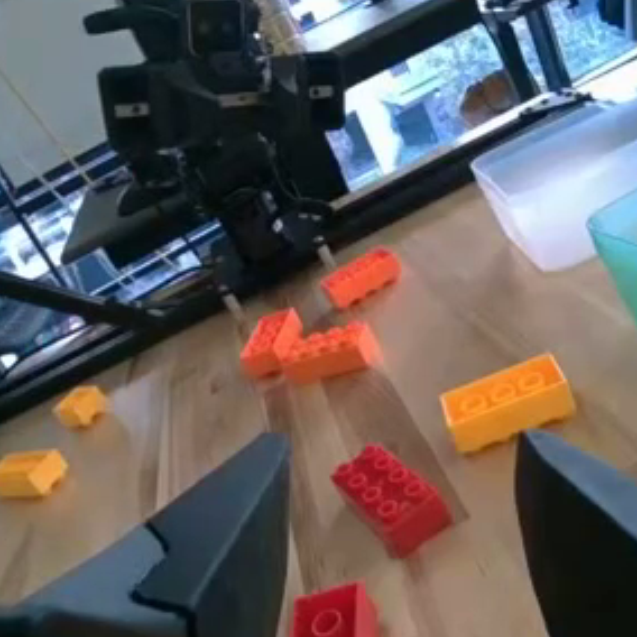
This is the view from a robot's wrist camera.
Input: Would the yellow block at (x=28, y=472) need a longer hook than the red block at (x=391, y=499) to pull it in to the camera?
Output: Yes
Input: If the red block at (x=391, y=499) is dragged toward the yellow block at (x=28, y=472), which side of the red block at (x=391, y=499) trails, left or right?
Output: Right
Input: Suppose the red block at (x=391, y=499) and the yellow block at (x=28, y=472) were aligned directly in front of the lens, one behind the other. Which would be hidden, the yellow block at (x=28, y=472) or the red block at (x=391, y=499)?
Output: The yellow block
